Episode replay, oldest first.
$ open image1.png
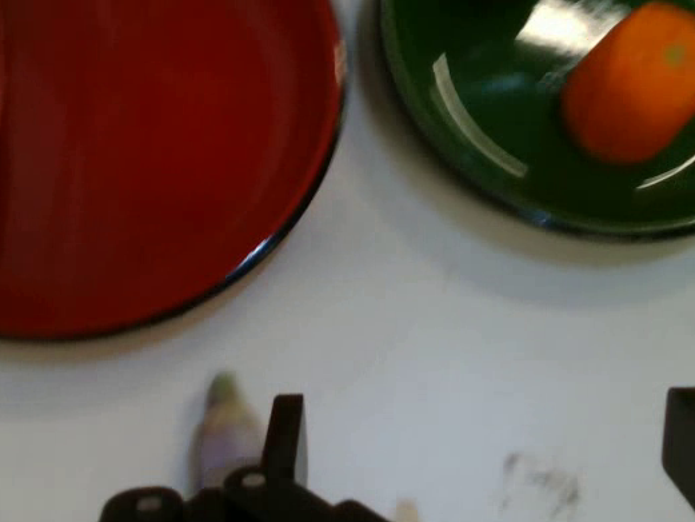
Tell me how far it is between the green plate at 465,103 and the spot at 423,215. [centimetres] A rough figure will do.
6

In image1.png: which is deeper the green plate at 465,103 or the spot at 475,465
green plate at 465,103

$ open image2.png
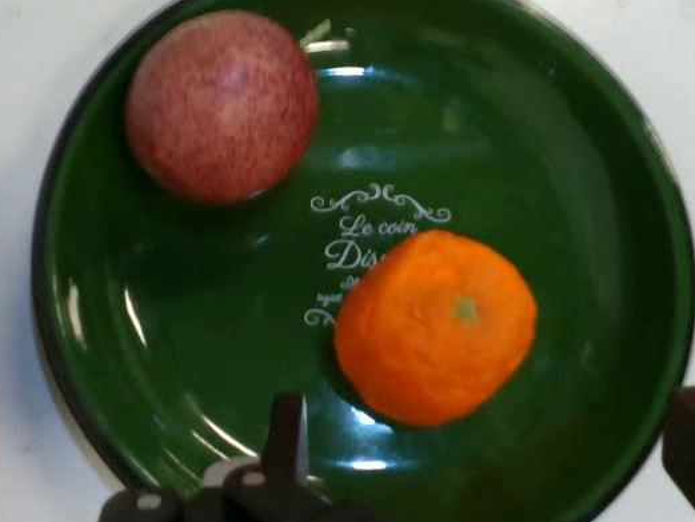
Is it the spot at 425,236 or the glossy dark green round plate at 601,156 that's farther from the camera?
glossy dark green round plate at 601,156

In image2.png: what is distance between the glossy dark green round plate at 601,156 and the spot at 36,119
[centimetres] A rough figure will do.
22

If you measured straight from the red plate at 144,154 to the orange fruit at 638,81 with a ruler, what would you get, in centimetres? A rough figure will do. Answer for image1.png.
23

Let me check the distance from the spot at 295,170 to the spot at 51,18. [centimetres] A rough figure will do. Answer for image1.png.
15

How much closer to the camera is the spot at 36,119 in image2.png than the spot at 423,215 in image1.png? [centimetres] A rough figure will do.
9

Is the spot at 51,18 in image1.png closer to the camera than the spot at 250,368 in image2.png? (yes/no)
no

